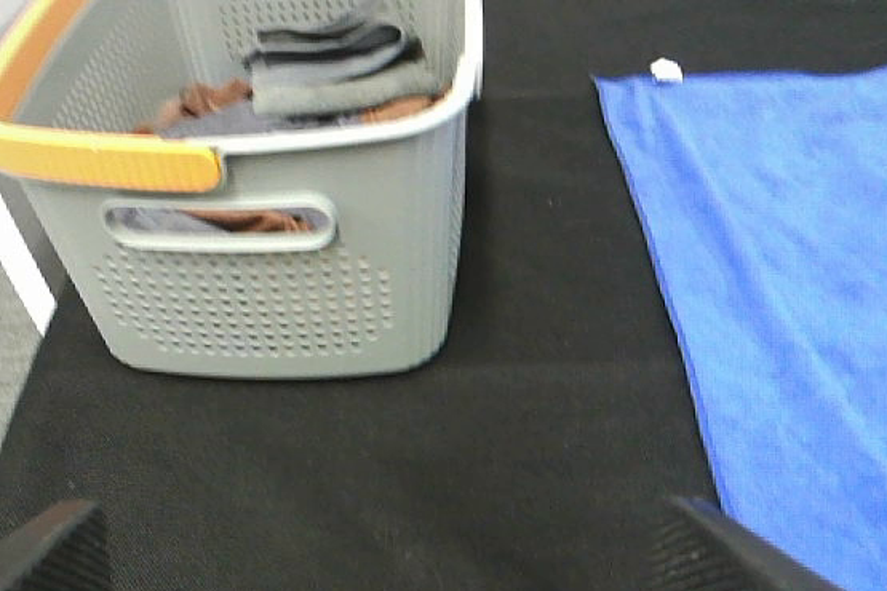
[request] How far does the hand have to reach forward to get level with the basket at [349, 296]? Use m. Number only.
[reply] 0.332
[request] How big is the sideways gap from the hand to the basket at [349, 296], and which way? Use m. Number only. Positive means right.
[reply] -0.013
